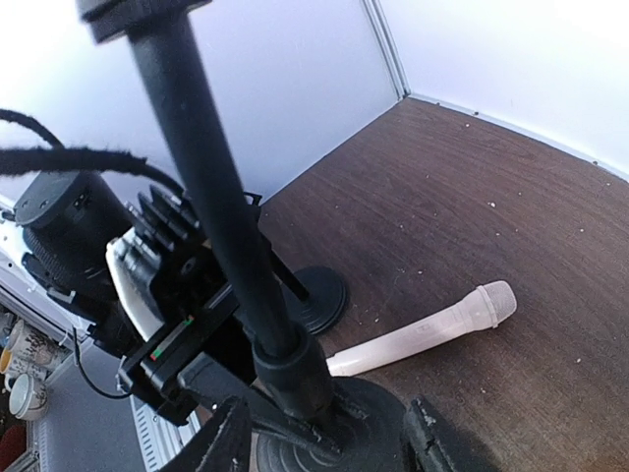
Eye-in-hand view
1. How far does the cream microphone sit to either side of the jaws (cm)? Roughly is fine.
Right 17 cm
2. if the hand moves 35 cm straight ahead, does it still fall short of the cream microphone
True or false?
False
